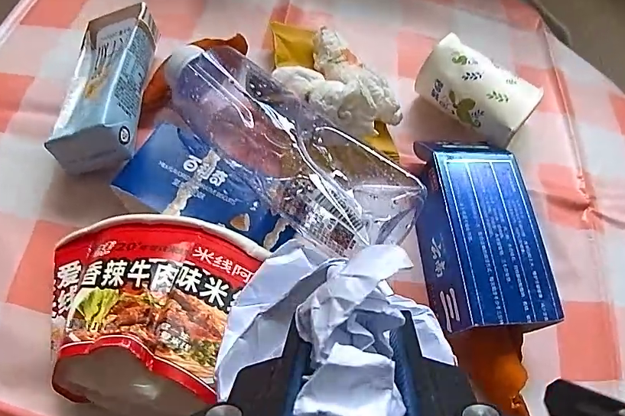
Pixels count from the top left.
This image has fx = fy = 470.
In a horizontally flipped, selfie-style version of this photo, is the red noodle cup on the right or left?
Right
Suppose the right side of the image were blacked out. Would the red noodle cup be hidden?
No
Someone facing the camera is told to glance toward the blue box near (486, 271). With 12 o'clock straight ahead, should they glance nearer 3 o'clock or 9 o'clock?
9 o'clock
